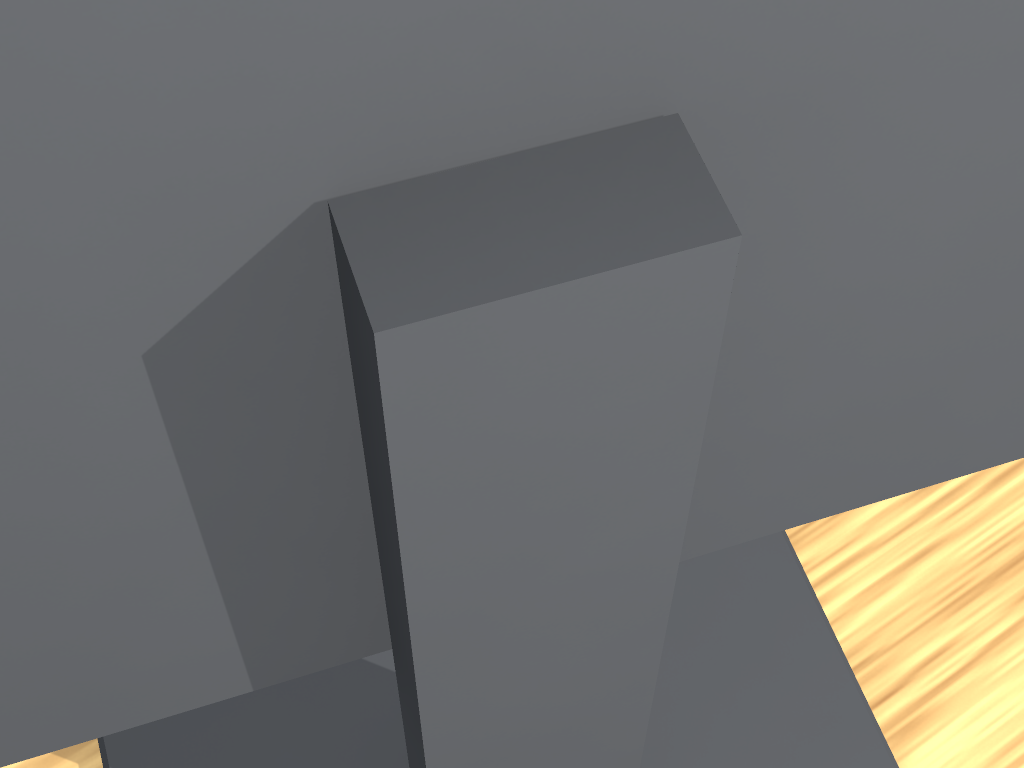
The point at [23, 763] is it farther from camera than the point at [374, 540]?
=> Yes.
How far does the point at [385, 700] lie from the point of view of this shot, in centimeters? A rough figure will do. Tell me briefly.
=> The camera is 48 centimeters from the point at [385, 700].
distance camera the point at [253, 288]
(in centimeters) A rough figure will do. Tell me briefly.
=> I'd say 25 centimeters.
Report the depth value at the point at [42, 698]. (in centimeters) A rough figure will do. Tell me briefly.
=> Looks like 34 centimeters.
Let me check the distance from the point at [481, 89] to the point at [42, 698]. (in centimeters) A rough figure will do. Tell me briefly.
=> I'd say 18 centimeters.
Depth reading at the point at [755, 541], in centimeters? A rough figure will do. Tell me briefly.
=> The camera is 51 centimeters from the point at [755, 541].
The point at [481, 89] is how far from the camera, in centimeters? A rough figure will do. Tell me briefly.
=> Maybe 23 centimeters.
